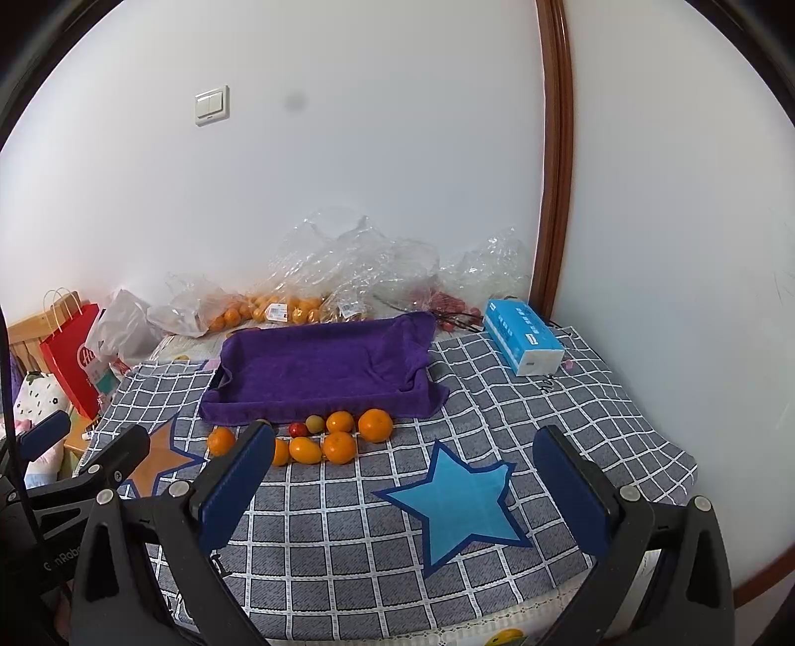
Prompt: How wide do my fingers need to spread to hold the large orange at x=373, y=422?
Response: 4.4 centimeters

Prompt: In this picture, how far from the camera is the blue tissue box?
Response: 45.6 centimeters

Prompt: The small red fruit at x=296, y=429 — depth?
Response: 37.1 centimeters

